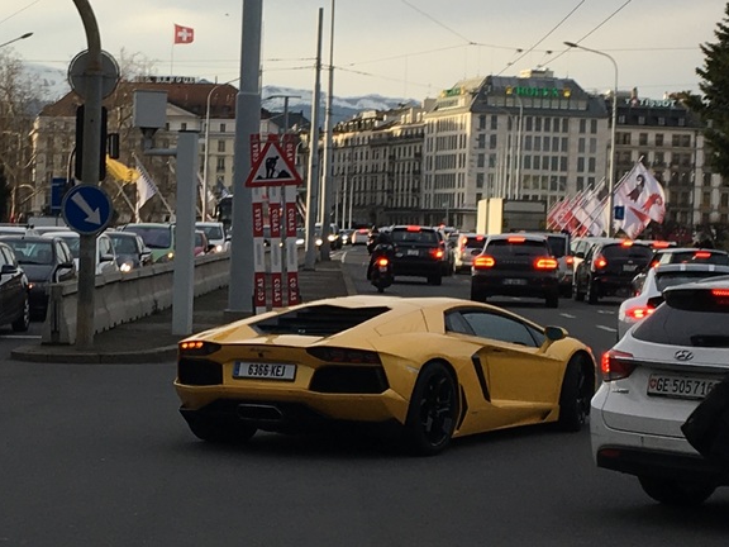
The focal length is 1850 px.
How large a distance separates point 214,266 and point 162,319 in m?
15.6

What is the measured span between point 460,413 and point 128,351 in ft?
32.0

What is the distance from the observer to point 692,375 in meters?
9.69

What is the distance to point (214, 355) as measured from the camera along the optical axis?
513 inches

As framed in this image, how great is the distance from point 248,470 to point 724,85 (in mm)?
55820

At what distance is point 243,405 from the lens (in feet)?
42.3

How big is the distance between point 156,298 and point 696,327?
76.8 ft

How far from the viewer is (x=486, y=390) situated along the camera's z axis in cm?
1383

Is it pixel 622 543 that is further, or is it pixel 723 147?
pixel 723 147

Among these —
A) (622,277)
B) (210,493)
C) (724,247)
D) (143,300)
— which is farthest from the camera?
(724,247)

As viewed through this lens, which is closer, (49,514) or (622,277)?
(49,514)

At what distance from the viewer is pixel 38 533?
935 centimetres

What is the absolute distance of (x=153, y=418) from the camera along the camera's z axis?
51.1 ft

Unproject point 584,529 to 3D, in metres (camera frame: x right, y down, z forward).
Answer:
(1.17, 1.36, 9.83)

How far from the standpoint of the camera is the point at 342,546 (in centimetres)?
912

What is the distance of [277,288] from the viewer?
2893 centimetres

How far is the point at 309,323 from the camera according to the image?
13.4m

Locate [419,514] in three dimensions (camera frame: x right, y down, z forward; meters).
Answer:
(0.31, 1.34, 10.27)

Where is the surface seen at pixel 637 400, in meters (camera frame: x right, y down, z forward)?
(1.47, 0.69, 9.99)

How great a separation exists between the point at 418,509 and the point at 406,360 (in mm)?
2390

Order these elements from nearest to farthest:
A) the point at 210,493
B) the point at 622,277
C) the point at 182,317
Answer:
the point at 210,493, the point at 182,317, the point at 622,277

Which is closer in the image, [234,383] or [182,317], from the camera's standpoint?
[234,383]

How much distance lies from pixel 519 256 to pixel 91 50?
68.8ft
